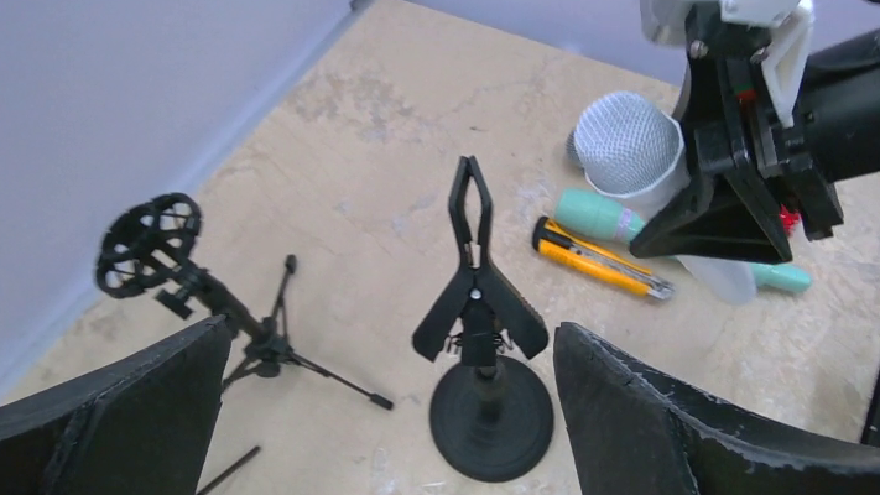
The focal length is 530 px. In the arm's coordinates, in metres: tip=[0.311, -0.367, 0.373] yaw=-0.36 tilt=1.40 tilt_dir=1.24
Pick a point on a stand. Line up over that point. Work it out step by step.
Stand: pixel (490, 402)
Where the gripper would land: (473, 493)
Error right in the image ~ 0.020 m
Error up in the image ~ 0.069 m
Image right, in the arm's axes = (cos(yaw), sin(yaw)) = (cos(-0.36), sin(-0.36)) = (0.936, -0.352)
Image up, in the arm's axes = (-sin(yaw), cos(yaw)) = (0.352, 0.936)
Move = error right * image right + error up * image up = 0.020 * (0.936, -0.352) + 0.069 * (0.352, 0.936) = (0.043, 0.058) m
Goal = tip + move = (0.311, -0.367) + (0.043, 0.058) = (0.354, -0.309) m
Length of the move = sqrt(0.043**2 + 0.058**2) = 0.072 m
Lined up already (within 0.02 m)? 0.072 >= 0.02, so no
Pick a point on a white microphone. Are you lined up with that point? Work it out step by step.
White microphone: pixel (625, 146)
Where the gripper would land: (473, 493)
Error right in the image ~ 0.096 m
Error up in the image ~ 0.113 m
Image right, in the arm's axes = (cos(yaw), sin(yaw)) = (cos(-0.36), sin(-0.36)) = (0.936, -0.352)
Image up, in the arm's axes = (-sin(yaw), cos(yaw)) = (0.352, 0.936)
Move = error right * image right + error up * image up = 0.096 * (0.936, -0.352) + 0.113 * (0.352, 0.936) = (0.130, 0.072) m
Goal = tip + move = (0.311, -0.367) + (0.130, 0.072) = (0.441, -0.295) m
Length of the move = sqrt(0.130**2 + 0.072**2) = 0.149 m
Lined up (within 0.02 m)? 0.149 >= 0.02, so no
